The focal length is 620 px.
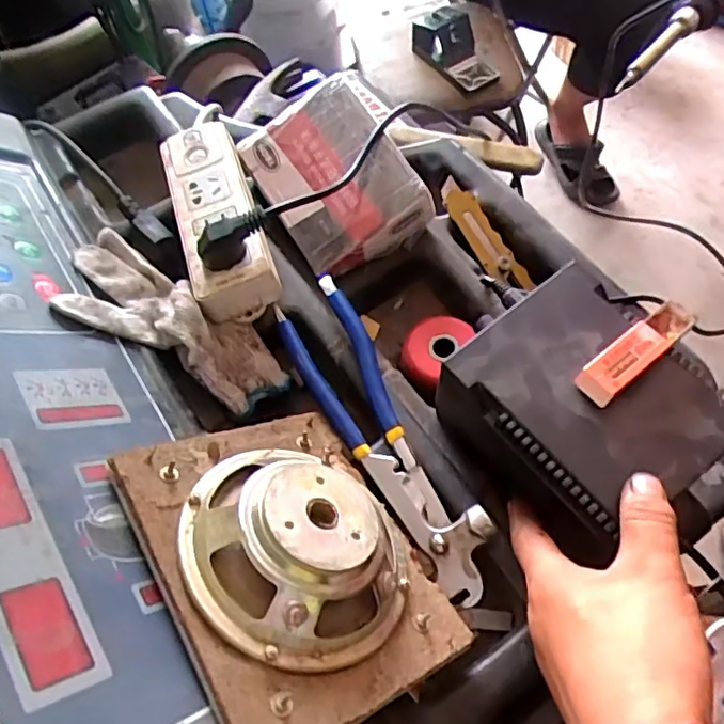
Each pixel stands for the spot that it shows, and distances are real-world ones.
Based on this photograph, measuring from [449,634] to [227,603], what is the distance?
12.2 cm

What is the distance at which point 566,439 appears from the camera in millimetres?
338

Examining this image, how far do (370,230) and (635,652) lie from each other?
0.331 metres

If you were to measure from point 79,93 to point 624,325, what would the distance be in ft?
3.605

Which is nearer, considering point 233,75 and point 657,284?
point 233,75

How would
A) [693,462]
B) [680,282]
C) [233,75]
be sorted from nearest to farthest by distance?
[693,462] → [233,75] → [680,282]

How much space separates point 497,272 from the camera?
0.533 meters

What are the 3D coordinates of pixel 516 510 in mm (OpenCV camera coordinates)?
(92, 89, 371)

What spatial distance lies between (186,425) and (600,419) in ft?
0.806

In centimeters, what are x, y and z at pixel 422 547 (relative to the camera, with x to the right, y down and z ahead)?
(3.5, 10.9, 36.6)

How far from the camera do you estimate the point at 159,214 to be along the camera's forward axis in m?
0.502

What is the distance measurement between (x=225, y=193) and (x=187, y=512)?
252 mm

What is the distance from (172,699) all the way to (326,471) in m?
0.124

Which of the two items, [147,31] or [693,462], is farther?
[147,31]

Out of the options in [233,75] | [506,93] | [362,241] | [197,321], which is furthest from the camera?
[506,93]

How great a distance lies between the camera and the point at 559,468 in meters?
0.334

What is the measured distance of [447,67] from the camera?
3.505ft

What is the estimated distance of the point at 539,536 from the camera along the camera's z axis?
0.335 meters

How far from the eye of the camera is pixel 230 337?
439mm

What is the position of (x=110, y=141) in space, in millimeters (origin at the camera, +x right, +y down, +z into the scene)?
(-243, -213, 602)

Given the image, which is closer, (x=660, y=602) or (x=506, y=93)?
(x=660, y=602)

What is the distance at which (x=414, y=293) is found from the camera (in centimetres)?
52.9

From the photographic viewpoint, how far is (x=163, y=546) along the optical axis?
301 mm
